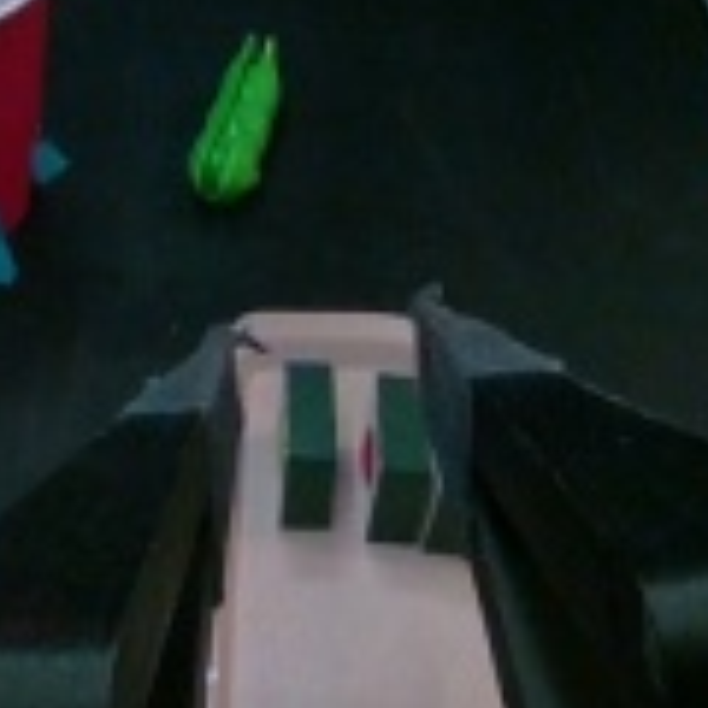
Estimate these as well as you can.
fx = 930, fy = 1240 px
| distance camera to the spot at pixel (292, 26) | 23.2 in |
| direct distance the spot at pixel (292, 522)–the spot at pixel (504, 244) | 7.5 in |
| viewer distance to the spot at pixel (327, 699) | 14.4 in |
| the spot at pixel (504, 244) depth | 20.4 in |
| depth gap the spot at pixel (415, 103) vs the spot at pixel (292, 522) | 6.7 in |
